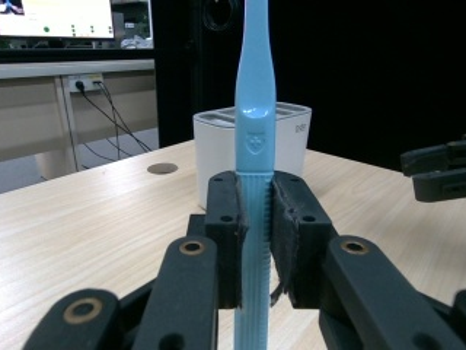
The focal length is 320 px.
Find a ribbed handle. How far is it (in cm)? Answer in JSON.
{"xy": [255, 241], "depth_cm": 10.0}
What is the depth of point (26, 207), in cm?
37.8
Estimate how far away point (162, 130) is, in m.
1.554
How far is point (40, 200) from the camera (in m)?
0.396
